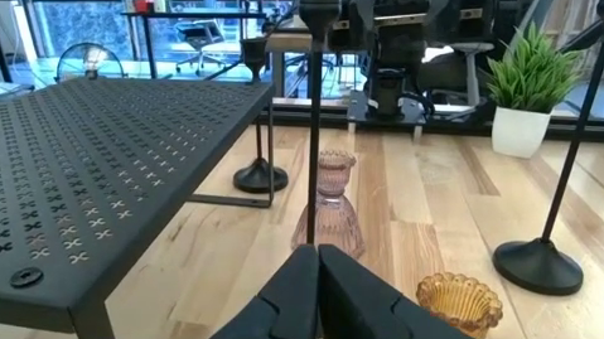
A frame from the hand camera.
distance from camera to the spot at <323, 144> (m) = 0.68
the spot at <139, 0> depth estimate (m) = 3.89
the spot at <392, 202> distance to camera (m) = 0.49
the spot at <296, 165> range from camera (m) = 0.60
